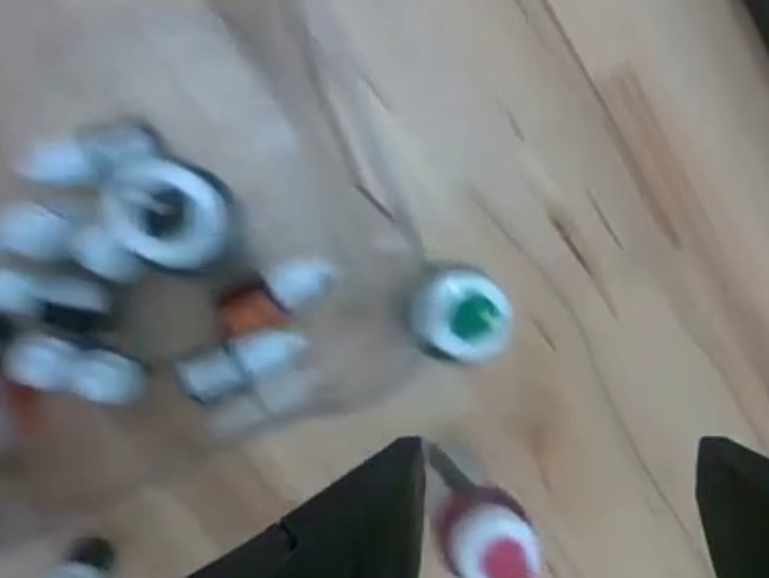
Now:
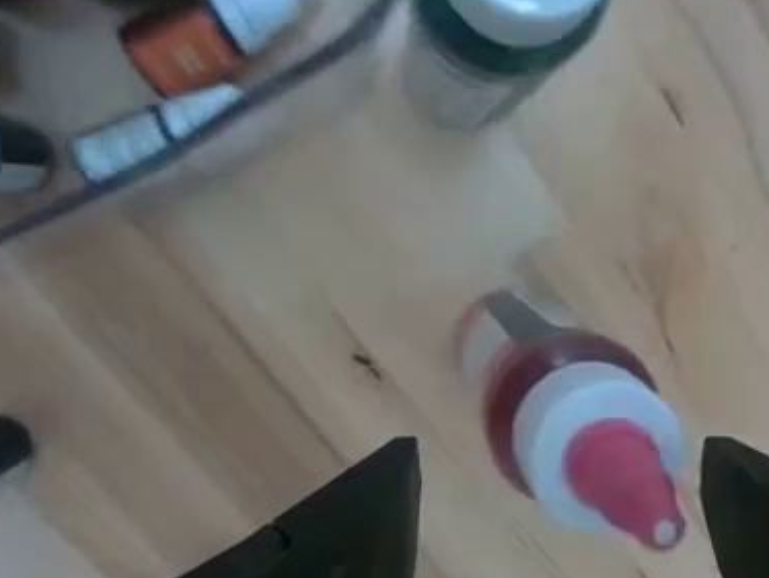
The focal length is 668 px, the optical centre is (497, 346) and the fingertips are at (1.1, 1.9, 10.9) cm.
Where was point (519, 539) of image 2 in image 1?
out of view
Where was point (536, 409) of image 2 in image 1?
[464, 532]
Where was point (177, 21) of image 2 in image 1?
[246, 296]
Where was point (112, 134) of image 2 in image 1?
[202, 363]
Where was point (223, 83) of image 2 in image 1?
[275, 332]
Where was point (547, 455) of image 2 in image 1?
[469, 556]
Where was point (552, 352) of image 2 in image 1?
[470, 497]
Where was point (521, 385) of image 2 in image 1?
[455, 516]
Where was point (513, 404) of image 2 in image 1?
[450, 527]
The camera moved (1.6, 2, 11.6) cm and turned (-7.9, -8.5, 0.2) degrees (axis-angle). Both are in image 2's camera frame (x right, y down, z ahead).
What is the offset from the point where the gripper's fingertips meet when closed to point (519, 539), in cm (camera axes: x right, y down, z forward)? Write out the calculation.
Same point in image 1: out of view, so can't triangulate
Depth by eye ≈ 22.0 cm
Right of the camera = (x − centre x) × depth ÷ focal length = (519 − 497) × 22.0 ÷ 668 = 0.7 cm
Down from the camera = (y − centre y) × depth ÷ focal length = (539 − 346) × 22.0 ÷ 668 = 6.4 cm
Offset = (right, down, depth) − fingertips = (0.7, 6.4, 22.0) − (1.1, 1.9, 10.9) = (-0.4, 4.5, 11.1) cm
Between the fingers? no
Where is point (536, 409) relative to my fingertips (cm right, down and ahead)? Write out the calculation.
Same point in image 1: (464, 532)
Lens distortion: small, but there's too little parallax to triangulate reliably
Depth by eye ≈ 11.6 cm
Right of the camera = (x − centre x) × depth ÷ focal length = (536 − 497) × 11.6 ÷ 668 = 0.7 cm
Down from the camera = (y − centre y) × depth ÷ focal length = (409 − 346) × 11.6 ÷ 668 = 1.1 cm
Offset = (right, down, depth) − fingertips = (0.7, 1.1, 11.6) − (1.1, 1.9, 10.9) = (-0.4, -0.8, 0.7) cm
Between the fingers? maybe
